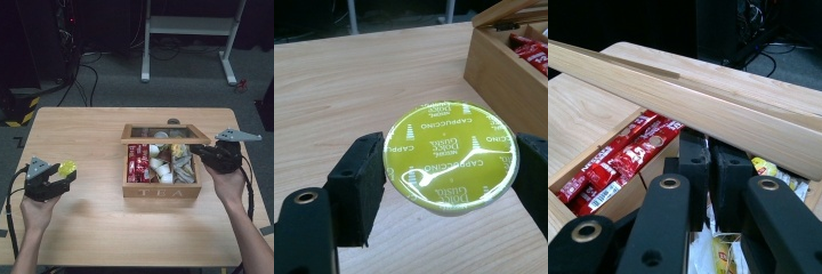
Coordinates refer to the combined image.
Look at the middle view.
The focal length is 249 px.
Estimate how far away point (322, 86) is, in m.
0.327
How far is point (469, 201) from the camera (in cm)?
7.6
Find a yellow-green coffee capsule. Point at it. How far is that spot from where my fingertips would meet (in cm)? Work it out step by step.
Where the fingertips would meet: pixel (445, 153), depth: about 11.4 cm
Yellow-green coffee capsule: pixel (451, 156), depth: about 8.5 cm
Ahead = object depth - fingertip depth = 8.5 - 11.4 = -2.9 cm
Right of the fingertips: about 0.0 cm
Down from the fingertips: about -0.1 cm
Straight-line distance = sqrt(ahead^2 + right^2 + down^2) = sqrt((-2.9)^2 + 0.0^2 + (-0.1)^2) = 2.9 cm
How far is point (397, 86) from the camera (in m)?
0.339
